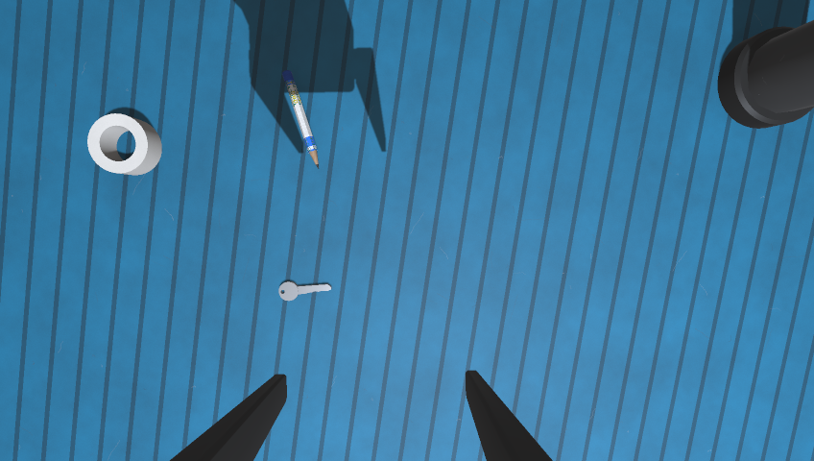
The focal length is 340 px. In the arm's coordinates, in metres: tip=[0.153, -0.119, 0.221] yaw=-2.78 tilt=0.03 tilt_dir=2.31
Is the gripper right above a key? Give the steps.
Key: pixel (297, 290)
Going straight down, the gripper lands at: (390, 271)
Error right in the picture ≈ -0.092 m
Error up in the picture ≈ -0.017 m
Picture right, in the arm's axes = (cos(yaw), sin(yaw)) = (cos(-2.78), sin(-2.78)) = (-0.935, -0.354)
Picture up, in the arm's axes = (-sin(yaw), cos(yaw)) = (0.354, -0.935)
Move = error right * picture right + error up * picture up = -0.092 * (-0.935, -0.354) + (-0.017) * (0.354, -0.935) = (0.080, 0.048) m
Target = tip + move = (0.153, -0.119) + (0.080, 0.048) = (0.233, -0.071) m
Distance to move = sqrt(0.080^2 + 0.048^2) = 0.093 m
Lined up (within 0.02 m)? 0.093 >= 0.02, so no
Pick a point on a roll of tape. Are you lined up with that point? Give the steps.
Roll of tape: pixel (108, 139)
Going straight down, the gripper lands at: (390, 271)
Error right in the picture ≈ -0.259 m
Error up in the picture ≈ 0.130 m
Picture right, in the arm's axes = (cos(yaw), sin(yaw)) = (cos(-2.78), sin(-2.78)) = (-0.935, -0.354)
Picture up, in the arm's axes = (-sin(yaw), cos(yaw)) = (0.354, -0.935)
Move = error right * picture right + error up * picture up = -0.259 * (-0.935, -0.354) + 0.130 * (0.354, -0.935) = (0.288, -0.030) m
Target = tip + move = (0.153, -0.119) + (0.288, -0.030) = (0.441, -0.149) m
Distance to move = sqrt(0.288^2 + (-0.030)^2) = 0.290 m
Lined up (within 0.02 m)? 0.290 >= 0.02, so no
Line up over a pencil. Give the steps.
Pencil: pixel (300, 115)
Going straight down, the gripper lands at: (390, 271)
Error right in the picture ≈ -0.081 m
Error up in the picture ≈ 0.150 m
Picture right, in the arm's axes = (cos(yaw), sin(yaw)) = (cos(-2.78), sin(-2.78)) = (-0.935, -0.354)
Picture up, in the arm's axes = (-sin(yaw), cos(yaw)) = (0.354, -0.935)
Move = error right * picture right + error up * picture up = -0.081 * (-0.935, -0.354) + 0.150 * (0.354, -0.935) = (0.129, -0.112) m
Target = tip + move = (0.153, -0.119) + (0.129, -0.112) = (0.282, -0.231) m
Distance to move = sqrt(0.129^2 + (-0.112)^2) = 0.171 m
Lined up already (within 0.02 m)? 0.171 >= 0.02, so no
